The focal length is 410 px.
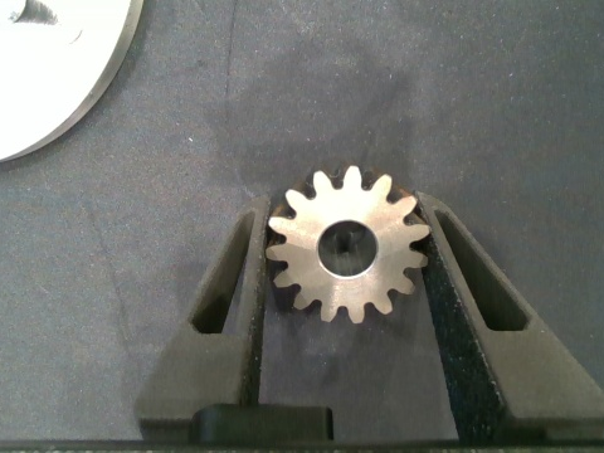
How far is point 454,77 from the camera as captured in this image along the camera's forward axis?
0.370 feet

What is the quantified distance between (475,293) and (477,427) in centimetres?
3.1

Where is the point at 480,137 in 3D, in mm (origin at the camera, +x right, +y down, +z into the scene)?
(51, -25, 116)

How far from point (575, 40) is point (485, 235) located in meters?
0.058

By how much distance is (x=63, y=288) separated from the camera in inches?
5.37

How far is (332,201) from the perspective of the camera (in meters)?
0.104

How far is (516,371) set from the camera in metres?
0.068

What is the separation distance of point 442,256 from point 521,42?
2.57 inches

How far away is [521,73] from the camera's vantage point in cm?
11.2

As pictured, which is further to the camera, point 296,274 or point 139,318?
point 139,318

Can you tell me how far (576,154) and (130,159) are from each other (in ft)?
0.431

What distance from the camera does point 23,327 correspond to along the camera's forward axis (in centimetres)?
14.1

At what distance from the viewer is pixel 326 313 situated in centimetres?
11.0

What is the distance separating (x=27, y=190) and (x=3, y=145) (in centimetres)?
1.7

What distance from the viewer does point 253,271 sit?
89 mm

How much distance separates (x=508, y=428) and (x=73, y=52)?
5.15 inches

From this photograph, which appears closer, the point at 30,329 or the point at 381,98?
the point at 381,98

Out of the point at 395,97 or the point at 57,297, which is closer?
the point at 395,97

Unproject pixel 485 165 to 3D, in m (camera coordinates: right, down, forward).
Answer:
(0.053, -0.018, 0.118)

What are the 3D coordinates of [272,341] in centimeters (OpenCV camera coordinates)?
(-1.0, 3.9, 13.7)

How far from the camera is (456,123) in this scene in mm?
116
